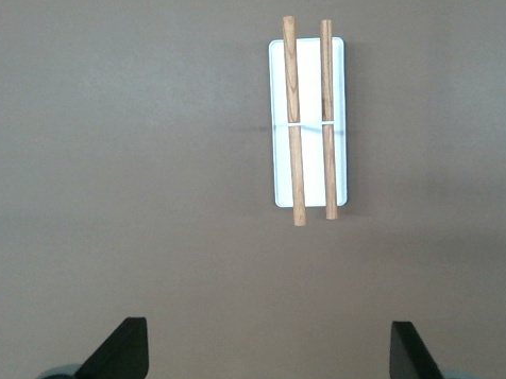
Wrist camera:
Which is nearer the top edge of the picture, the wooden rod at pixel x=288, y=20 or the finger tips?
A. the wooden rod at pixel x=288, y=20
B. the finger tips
A.
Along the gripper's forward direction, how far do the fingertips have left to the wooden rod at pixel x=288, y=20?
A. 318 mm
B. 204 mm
A.
